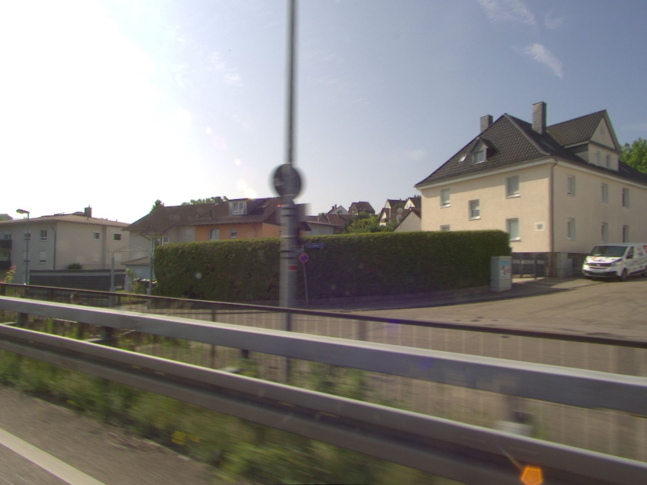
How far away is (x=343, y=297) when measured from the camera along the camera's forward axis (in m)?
18.7

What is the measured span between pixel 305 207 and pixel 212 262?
55.8ft

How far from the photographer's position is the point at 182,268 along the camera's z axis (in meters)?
21.3

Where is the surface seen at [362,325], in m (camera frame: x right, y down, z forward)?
(1.23, 2.54, 12.53)

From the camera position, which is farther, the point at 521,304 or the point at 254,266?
the point at 254,266

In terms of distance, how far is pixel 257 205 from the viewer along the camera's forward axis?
135ft

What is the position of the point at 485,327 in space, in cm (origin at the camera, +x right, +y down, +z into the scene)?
(435, 222, 1069)

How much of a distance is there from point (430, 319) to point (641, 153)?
160ft

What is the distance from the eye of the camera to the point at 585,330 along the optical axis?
9772 mm

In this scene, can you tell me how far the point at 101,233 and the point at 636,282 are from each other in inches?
2235

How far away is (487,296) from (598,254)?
30.1ft

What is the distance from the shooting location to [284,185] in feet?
15.2

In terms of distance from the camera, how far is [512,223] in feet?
86.7

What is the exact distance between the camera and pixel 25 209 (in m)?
29.2

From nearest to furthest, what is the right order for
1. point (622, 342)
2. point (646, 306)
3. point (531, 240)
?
point (622, 342) → point (646, 306) → point (531, 240)

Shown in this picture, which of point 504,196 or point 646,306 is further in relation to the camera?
point 504,196

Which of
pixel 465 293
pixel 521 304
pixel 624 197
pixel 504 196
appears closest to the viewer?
pixel 521 304

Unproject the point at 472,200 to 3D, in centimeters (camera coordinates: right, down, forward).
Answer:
(1074, -292, 2885)

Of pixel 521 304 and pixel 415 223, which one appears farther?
pixel 415 223

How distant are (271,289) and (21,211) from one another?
22.7 meters

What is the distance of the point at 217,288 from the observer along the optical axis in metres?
20.4

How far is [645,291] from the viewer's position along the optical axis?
1662 cm

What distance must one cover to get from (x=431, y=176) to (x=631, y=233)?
609 inches
